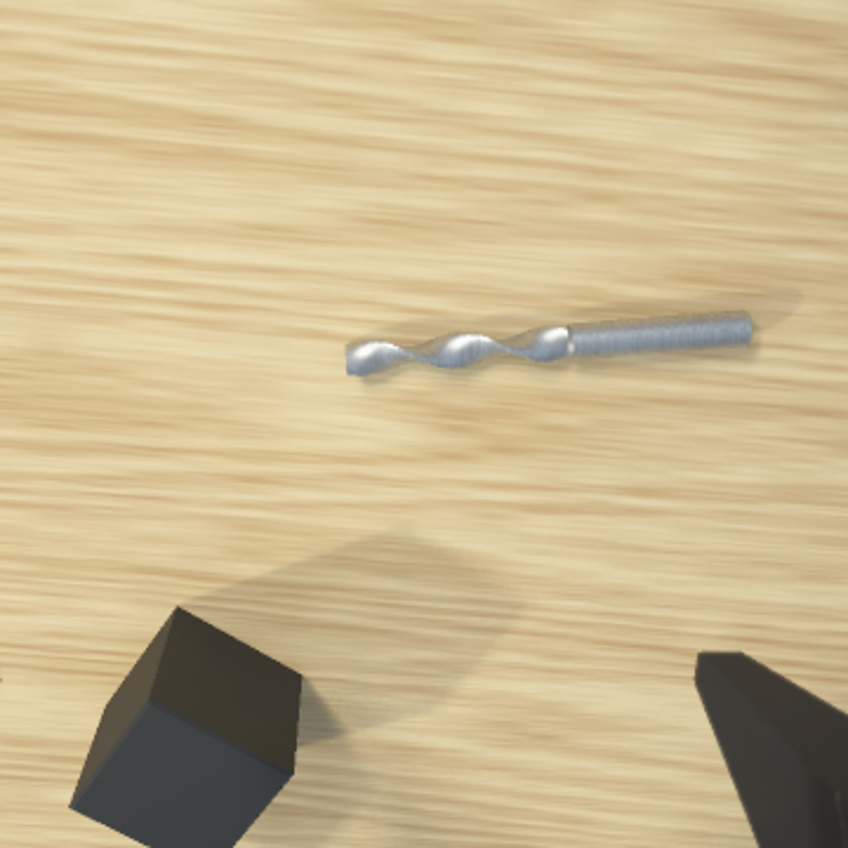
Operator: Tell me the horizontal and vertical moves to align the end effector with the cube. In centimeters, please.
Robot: Left: 3.1 cm, down: 5.4 cm
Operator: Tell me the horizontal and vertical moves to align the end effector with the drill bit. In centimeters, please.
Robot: Right: 4.3 cm, up: 2.2 cm
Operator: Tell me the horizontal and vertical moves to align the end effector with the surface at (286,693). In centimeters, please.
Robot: Left: 1.4 cm, down: 6.0 cm
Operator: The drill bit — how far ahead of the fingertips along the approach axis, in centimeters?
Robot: 7.8 cm
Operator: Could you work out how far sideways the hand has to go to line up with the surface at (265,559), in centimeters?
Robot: Left: 1.9 cm
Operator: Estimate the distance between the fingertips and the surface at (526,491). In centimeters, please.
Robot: 9.4 cm
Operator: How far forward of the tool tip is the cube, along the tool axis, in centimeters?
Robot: 5.2 cm
